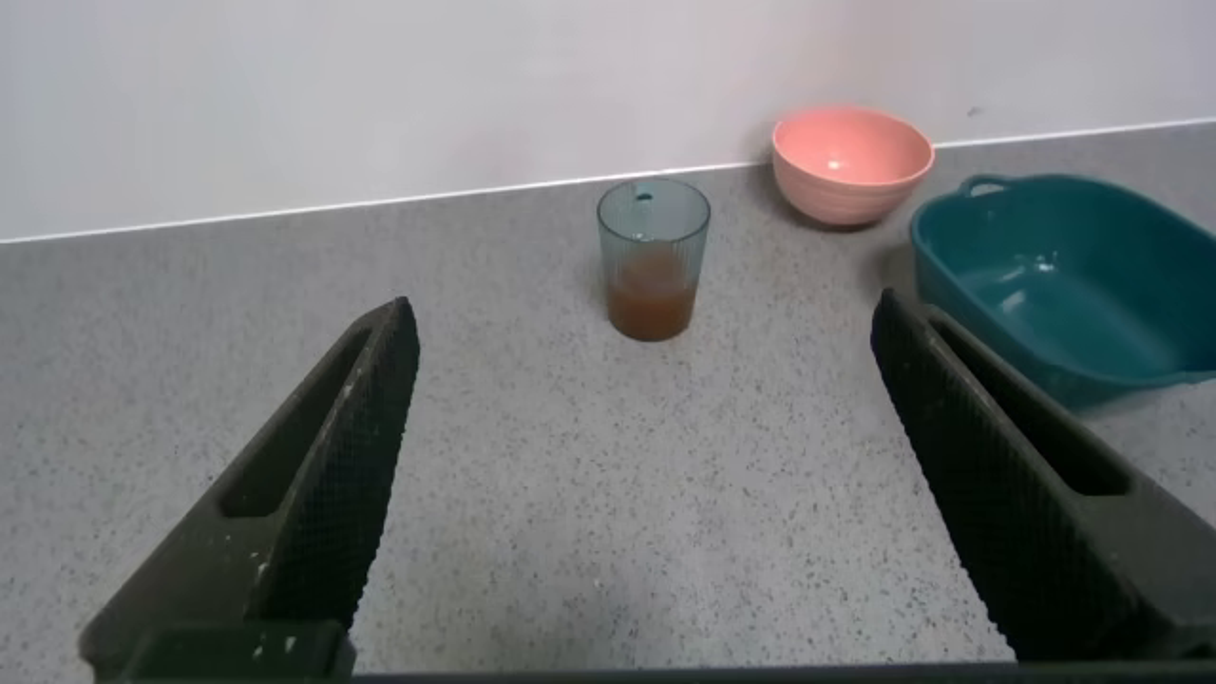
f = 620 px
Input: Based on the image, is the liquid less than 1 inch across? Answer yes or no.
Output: No.
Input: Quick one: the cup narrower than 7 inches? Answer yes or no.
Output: Yes.
